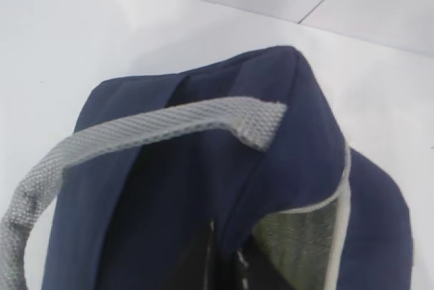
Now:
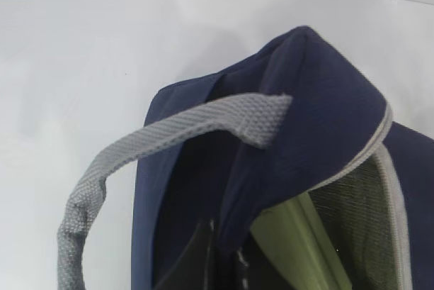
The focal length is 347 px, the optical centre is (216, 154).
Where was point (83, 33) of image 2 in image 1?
[1, 39]
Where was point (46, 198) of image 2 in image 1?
out of view
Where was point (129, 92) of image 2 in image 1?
[49, 100]
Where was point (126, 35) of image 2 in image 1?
[48, 44]
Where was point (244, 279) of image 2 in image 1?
on the gripper
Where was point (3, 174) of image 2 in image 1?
out of view
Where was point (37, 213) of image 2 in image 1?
out of view
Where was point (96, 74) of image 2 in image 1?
[13, 80]
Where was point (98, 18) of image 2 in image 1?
[18, 25]
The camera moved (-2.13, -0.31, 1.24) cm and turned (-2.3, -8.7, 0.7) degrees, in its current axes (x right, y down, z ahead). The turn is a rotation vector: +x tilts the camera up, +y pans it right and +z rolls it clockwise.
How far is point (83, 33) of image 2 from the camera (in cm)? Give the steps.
Same point in image 1: (1, 39)
Lens distortion: small
Without the rotation = (1, 39) rotated by (2.3, 8.7, -0.7) degrees = (65, 35)
Disparity in x = 65 - 83 = -18 px
Pixels from centre = 65 - 216 = -151 px
Depth = (focal length * move right - pixels from centre * move ahead) / disparity = (347 * (-2.13) - (-151) * 1.24) / (-18) = (-739.11 - (-187.24)) / (-18) = -551.87 / (-18) = 30.7 cm
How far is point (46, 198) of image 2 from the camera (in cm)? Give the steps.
Same point in image 1: out of view, so can't triangulate
Depth by eye: about 26.3 cm
